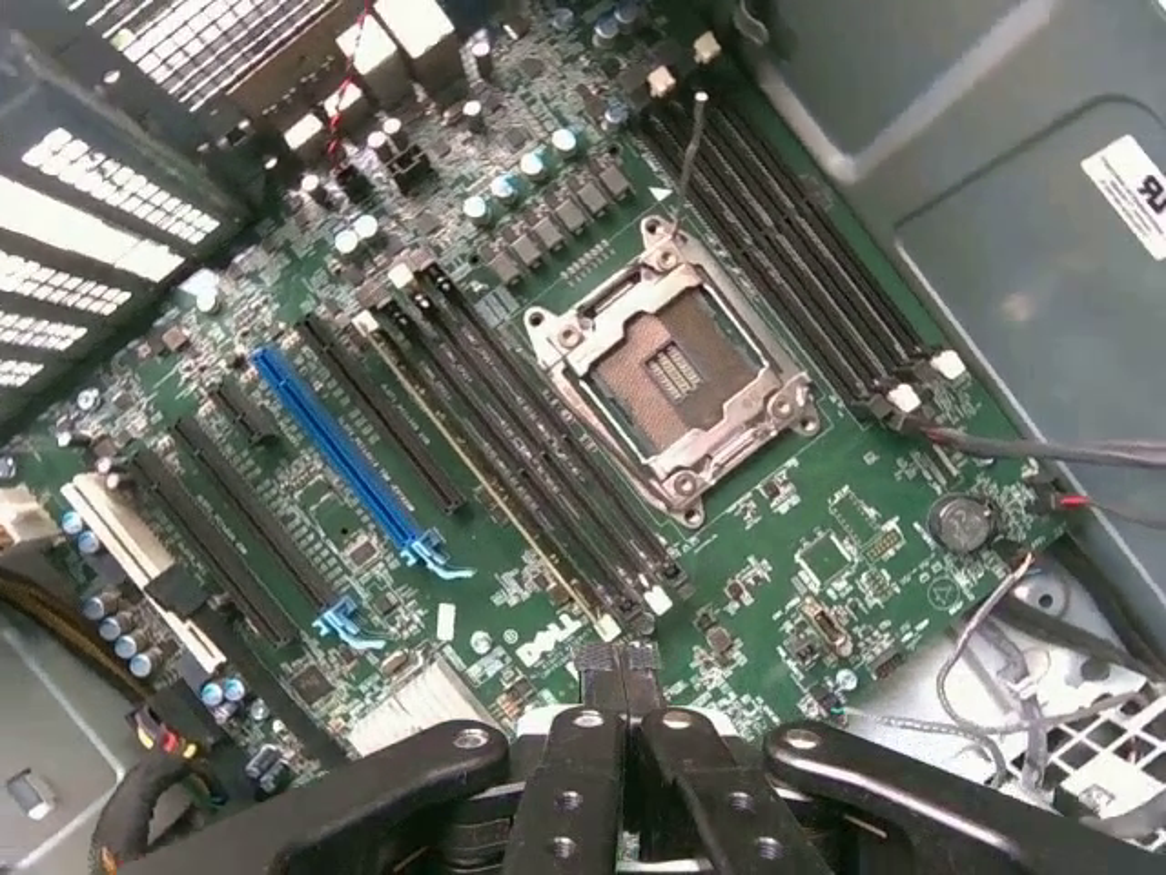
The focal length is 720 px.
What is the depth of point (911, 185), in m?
0.236
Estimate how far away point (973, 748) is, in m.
0.289
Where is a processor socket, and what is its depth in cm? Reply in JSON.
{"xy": [665, 363], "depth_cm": 27.1}
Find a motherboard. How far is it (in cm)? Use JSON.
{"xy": [560, 372], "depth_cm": 27.1}
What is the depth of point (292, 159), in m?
0.264
